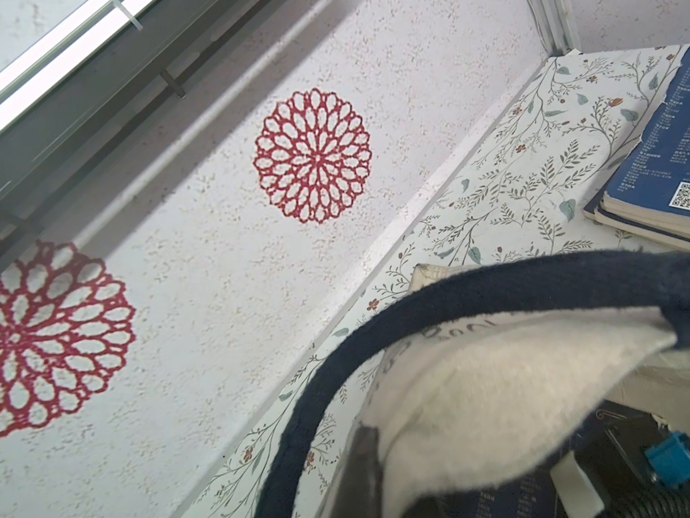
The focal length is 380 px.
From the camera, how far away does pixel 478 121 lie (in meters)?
0.601

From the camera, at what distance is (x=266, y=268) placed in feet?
1.765

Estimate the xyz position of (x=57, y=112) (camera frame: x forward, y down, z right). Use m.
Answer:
(0.358, -0.121, -0.245)

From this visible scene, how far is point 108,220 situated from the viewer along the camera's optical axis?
1.460 feet

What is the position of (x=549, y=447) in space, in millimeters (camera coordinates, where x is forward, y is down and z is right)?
(72, 34, 40)

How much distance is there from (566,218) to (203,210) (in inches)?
16.71

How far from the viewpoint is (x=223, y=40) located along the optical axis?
348mm

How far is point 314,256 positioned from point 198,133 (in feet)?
0.690

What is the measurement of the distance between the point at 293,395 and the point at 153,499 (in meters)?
0.222

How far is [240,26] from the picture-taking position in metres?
0.350

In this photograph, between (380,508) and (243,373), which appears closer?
(380,508)

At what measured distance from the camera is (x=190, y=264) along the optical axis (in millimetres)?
496

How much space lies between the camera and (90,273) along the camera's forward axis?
0.456 metres

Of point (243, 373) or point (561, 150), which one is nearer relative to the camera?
point (561, 150)

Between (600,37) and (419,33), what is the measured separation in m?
0.347

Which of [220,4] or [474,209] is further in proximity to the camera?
[474,209]

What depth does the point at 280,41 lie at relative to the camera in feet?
1.457
